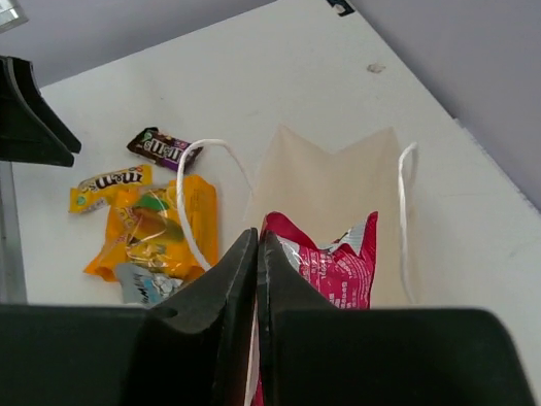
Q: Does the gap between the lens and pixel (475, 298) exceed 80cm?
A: No
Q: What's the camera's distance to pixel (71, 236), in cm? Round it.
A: 61cm
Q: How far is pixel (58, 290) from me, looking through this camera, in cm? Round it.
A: 57cm
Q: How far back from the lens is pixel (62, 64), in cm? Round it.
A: 80cm
